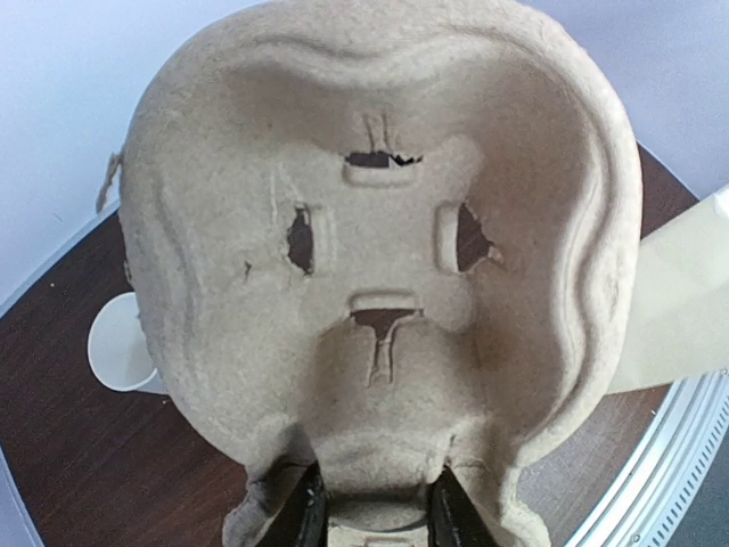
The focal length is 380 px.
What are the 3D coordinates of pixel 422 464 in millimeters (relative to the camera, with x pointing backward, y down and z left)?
(-83, 42, -11)

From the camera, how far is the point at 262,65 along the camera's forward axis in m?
0.065

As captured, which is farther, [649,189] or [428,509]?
[649,189]

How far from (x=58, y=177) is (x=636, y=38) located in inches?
37.17

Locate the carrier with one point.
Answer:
(375,251)

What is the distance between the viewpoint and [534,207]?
0.250 feet

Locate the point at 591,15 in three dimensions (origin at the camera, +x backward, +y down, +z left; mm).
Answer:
(-510, -497, -400)

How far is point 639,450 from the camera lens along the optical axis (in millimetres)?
351

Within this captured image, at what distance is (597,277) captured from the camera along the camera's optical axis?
0.226 feet

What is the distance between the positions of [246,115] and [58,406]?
497 millimetres

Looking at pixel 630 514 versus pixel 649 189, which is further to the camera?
pixel 649 189

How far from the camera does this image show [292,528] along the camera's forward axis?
64mm

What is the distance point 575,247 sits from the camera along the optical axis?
0.071 metres

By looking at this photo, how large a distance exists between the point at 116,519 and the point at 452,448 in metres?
0.436

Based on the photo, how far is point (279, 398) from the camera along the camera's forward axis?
0.095 metres

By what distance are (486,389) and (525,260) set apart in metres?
0.034

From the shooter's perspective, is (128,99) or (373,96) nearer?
(373,96)

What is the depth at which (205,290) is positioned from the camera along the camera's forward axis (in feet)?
0.271
